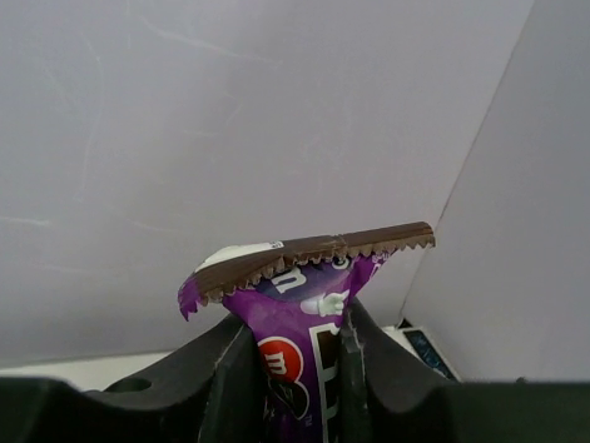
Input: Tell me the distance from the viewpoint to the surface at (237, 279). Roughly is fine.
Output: 11 cm
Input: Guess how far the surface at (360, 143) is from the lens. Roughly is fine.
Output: 53 cm
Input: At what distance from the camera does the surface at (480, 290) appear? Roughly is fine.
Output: 58 cm
